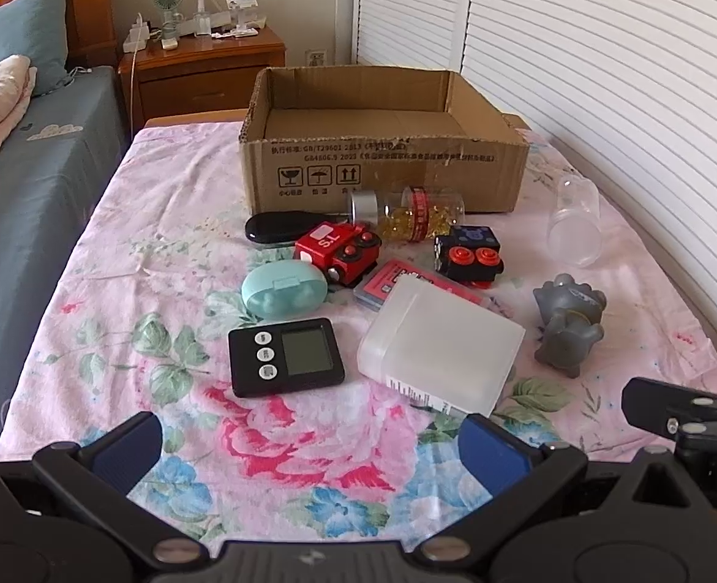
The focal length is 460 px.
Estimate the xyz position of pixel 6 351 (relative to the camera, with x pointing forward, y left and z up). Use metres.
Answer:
(0.369, 0.366, -0.060)

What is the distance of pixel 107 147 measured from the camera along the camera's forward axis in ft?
3.018

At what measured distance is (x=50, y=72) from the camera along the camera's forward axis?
3.000 ft

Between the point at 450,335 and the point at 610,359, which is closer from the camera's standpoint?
the point at 450,335

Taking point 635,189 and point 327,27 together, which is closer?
point 635,189

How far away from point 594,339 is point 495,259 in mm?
99

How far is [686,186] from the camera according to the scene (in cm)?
46.9

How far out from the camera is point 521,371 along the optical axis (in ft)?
0.952

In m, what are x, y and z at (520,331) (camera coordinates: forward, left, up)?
(0.251, -0.094, -0.022)

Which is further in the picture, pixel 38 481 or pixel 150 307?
pixel 150 307

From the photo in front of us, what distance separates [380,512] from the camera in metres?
0.216

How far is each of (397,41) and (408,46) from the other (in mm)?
85

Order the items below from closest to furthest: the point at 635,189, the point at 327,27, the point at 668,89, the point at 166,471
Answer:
the point at 166,471
the point at 668,89
the point at 635,189
the point at 327,27

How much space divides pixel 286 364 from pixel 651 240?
55.5 centimetres

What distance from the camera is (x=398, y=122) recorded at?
546 mm

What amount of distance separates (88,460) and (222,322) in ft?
0.728

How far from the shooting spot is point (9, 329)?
390mm

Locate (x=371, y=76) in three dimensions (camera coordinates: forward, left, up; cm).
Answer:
(54.5, -2.2, 27.8)

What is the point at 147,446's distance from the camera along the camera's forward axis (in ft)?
0.395

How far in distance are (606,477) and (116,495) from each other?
0.320 feet

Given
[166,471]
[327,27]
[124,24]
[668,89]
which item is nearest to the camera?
[166,471]

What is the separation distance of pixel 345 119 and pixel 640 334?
1.355 feet

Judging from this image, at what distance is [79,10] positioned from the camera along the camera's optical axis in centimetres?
97.8
